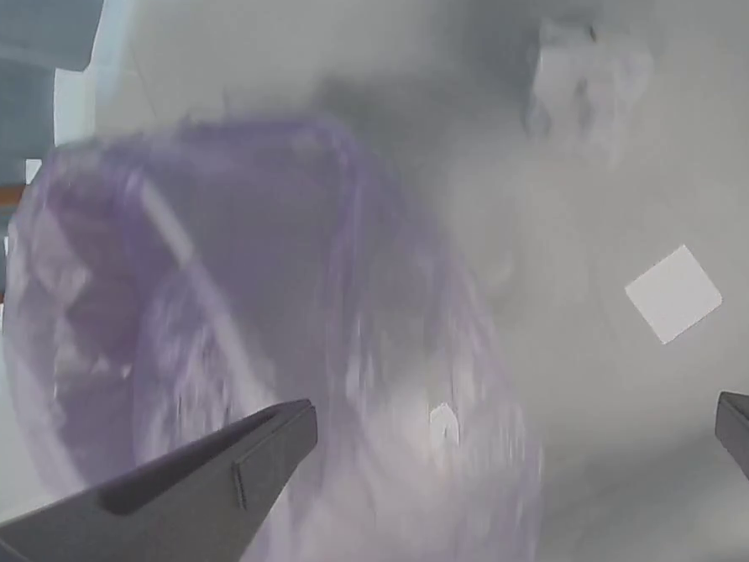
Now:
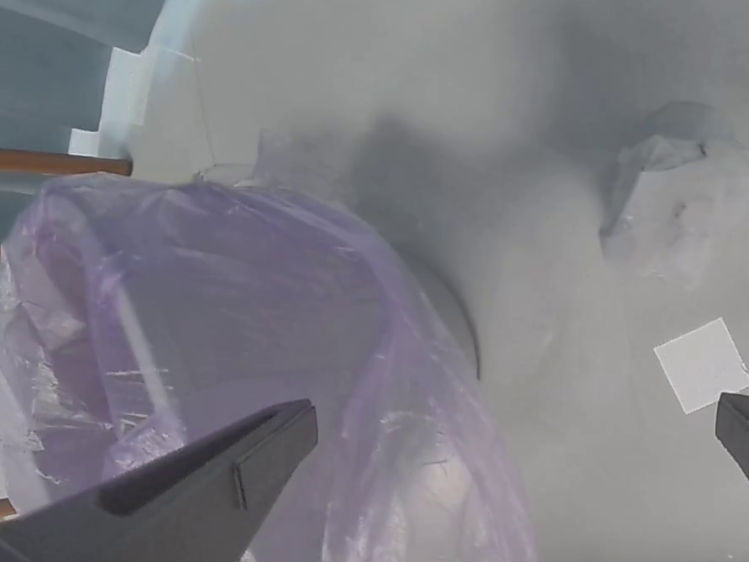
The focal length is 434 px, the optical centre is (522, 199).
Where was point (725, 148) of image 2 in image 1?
[615, 34]
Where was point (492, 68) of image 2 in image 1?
[413, 12]
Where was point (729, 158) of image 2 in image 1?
[619, 42]
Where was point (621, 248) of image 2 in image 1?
[539, 126]
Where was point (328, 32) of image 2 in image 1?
[261, 10]
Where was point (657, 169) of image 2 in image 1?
[552, 48]
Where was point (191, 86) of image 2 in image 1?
[137, 90]
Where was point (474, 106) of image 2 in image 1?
[402, 47]
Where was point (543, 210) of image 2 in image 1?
[476, 125]
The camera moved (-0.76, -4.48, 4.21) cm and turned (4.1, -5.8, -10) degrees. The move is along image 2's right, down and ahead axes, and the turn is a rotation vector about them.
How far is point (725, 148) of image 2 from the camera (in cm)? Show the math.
Same point in image 1: (615, 34)
Lens distortion: too large to triangulate
Depth ≈ 21.8 cm
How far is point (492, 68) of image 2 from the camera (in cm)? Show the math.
Same point in image 1: (413, 12)
Lens distortion: too large to triangulate
Depth ≈ 32.1 cm
